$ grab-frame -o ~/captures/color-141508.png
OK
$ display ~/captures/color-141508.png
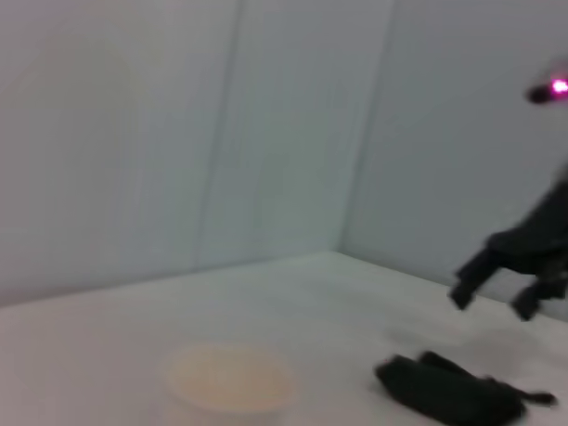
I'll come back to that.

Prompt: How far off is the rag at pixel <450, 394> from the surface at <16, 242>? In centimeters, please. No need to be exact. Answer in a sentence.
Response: That's roughly 41 cm.

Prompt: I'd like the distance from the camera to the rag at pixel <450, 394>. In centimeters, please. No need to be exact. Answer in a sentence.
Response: That's 46 cm.

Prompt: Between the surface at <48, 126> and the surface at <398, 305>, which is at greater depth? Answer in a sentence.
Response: The surface at <398, 305> is deeper.

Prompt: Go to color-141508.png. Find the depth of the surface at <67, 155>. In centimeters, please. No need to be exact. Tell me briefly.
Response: Somewhere near 55 cm.

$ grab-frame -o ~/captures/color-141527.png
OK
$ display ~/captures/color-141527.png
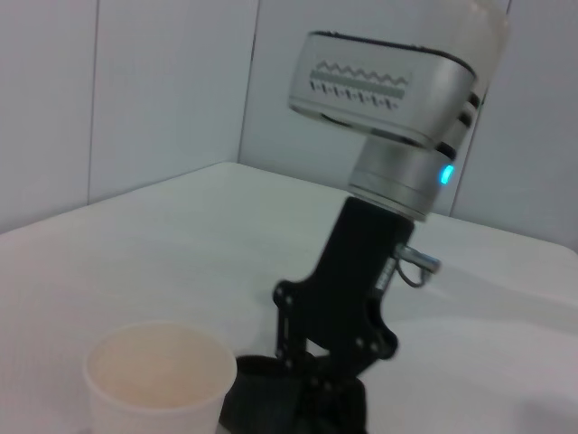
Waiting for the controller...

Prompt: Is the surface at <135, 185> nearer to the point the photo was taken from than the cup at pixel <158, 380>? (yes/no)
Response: no

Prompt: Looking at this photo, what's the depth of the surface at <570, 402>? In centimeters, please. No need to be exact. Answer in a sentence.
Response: I'd say 44 cm.

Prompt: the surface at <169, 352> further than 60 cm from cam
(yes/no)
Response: no

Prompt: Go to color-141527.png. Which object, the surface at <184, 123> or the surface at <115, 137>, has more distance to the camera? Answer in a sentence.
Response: The surface at <184, 123> is the farther one.

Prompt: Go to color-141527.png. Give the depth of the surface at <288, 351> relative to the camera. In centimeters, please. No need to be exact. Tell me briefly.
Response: Close to 33 cm.

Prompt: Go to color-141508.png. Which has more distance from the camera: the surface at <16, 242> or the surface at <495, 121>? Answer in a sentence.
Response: The more distant is the surface at <495, 121>.

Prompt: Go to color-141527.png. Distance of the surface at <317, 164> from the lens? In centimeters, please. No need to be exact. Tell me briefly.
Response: Close to 97 cm.

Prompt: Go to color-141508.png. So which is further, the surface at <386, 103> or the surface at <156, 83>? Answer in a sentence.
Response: The surface at <386, 103> sits farther back.

